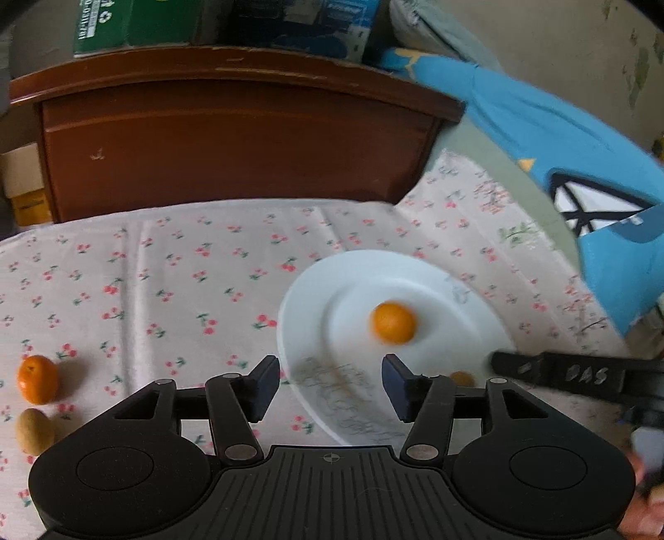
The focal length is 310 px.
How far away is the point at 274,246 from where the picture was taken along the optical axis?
285mm

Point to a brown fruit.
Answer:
[34,431]

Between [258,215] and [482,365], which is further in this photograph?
[258,215]

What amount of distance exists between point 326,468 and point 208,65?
0.906ft

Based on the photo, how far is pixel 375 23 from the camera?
0.36 meters

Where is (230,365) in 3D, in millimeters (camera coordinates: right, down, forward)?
(-67, 52, 191)

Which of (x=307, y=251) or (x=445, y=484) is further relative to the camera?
(x=307, y=251)

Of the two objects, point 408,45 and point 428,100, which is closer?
point 428,100

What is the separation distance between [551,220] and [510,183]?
63 mm

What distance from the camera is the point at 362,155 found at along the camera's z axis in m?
0.34

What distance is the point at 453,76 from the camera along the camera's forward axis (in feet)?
1.04

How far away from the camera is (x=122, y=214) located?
257mm

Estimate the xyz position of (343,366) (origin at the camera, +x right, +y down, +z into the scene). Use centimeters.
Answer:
(0.7, 5.5, 20.8)

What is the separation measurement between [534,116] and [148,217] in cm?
40.9

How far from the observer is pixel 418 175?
390 millimetres

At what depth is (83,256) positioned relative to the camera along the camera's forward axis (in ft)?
0.70

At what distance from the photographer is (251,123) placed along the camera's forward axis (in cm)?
26.1

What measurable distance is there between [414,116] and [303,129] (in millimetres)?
137
